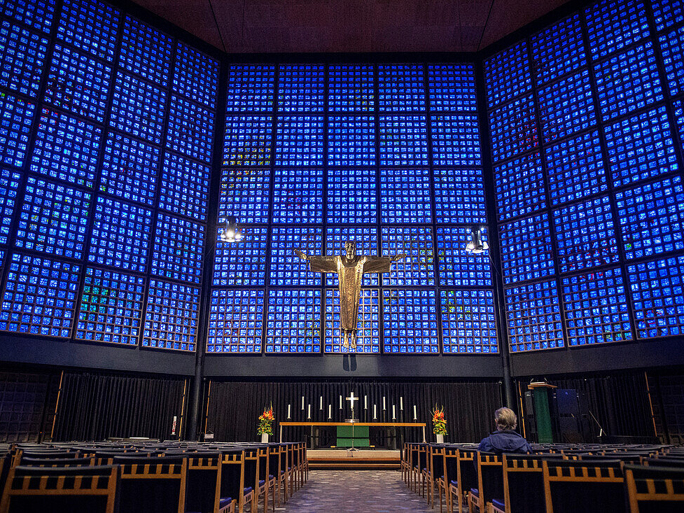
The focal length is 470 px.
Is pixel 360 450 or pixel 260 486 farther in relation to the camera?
pixel 360 450

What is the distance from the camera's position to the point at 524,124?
56.6 feet

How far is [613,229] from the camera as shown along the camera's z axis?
14489mm

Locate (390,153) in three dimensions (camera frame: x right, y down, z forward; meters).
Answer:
(1.90, -4.03, 18.37)

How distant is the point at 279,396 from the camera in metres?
16.2

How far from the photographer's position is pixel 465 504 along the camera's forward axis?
6786 mm

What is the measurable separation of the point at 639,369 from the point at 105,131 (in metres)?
18.1

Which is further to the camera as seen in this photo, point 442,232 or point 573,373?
point 442,232

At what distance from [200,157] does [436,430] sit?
1265cm

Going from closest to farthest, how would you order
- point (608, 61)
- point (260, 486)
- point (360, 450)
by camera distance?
point (260, 486), point (360, 450), point (608, 61)

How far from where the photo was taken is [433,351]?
1617cm

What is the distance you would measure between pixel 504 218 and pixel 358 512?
13.2 metres

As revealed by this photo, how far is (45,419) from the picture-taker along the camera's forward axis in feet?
45.2

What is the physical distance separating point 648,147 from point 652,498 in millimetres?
14947

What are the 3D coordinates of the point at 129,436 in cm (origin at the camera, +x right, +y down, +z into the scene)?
(-657, 558, 1470)

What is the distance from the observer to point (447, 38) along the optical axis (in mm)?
19144

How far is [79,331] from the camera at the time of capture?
14001 millimetres

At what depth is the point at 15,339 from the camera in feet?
42.3

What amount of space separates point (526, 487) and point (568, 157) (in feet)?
48.5

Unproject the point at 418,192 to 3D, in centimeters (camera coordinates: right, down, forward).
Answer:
(292, -243, 1785)

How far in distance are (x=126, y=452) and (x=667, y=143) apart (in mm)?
16026

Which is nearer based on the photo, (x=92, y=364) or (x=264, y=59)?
(x=92, y=364)

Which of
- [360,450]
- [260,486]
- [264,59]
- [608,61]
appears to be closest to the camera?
[260,486]
